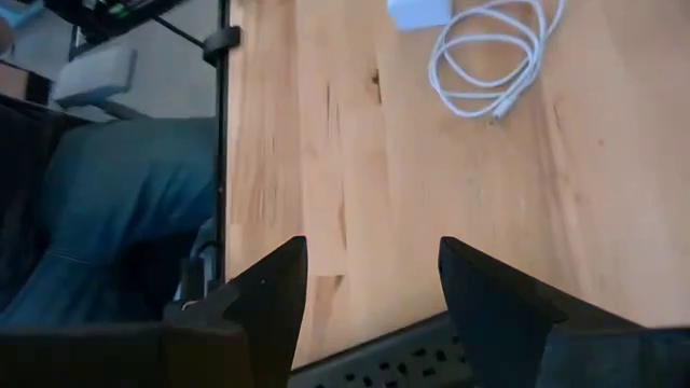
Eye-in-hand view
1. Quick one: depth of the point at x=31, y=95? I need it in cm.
162.9 cm
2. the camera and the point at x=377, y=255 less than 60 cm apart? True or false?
true
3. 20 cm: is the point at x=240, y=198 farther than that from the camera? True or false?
true
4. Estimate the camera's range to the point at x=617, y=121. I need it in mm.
238 mm
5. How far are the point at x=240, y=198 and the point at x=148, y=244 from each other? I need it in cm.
45.1 cm
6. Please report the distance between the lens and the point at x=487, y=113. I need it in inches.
11.0 in
